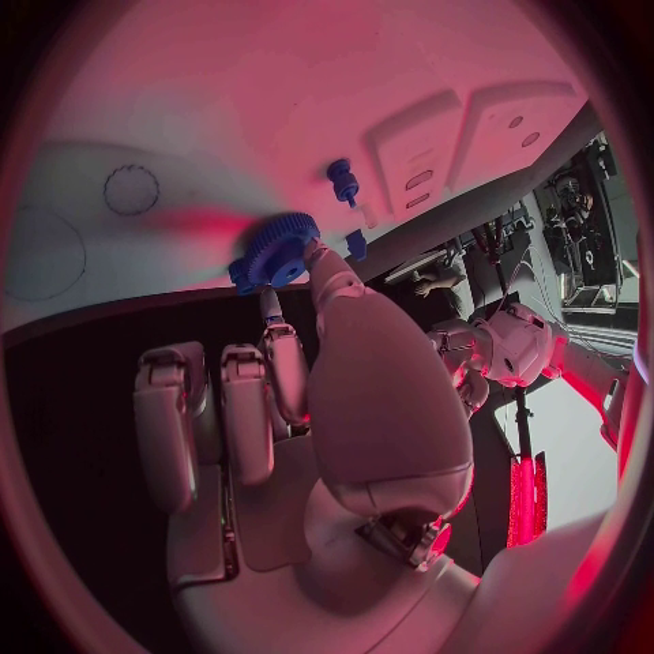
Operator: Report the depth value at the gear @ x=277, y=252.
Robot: 0.119 meters
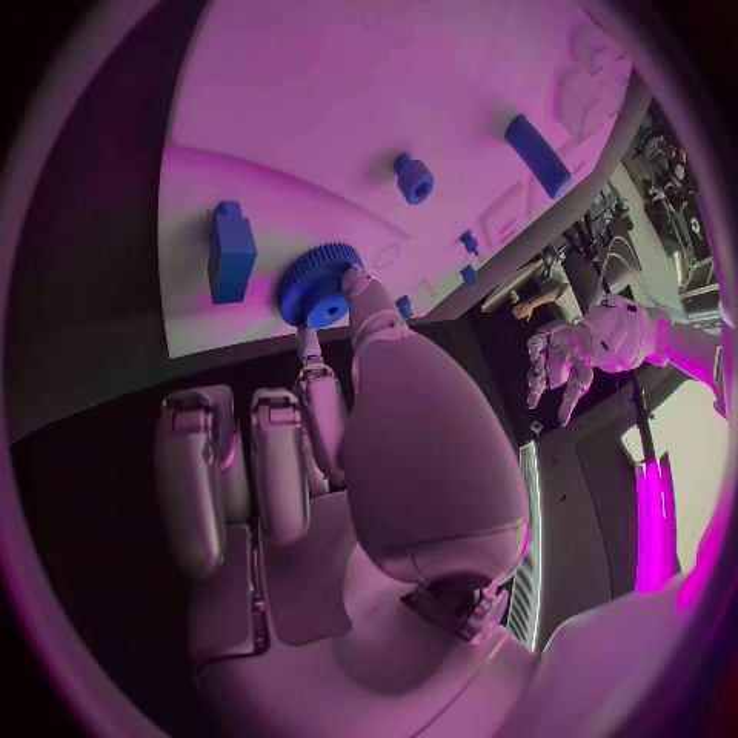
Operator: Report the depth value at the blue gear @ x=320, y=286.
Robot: 0.111 meters
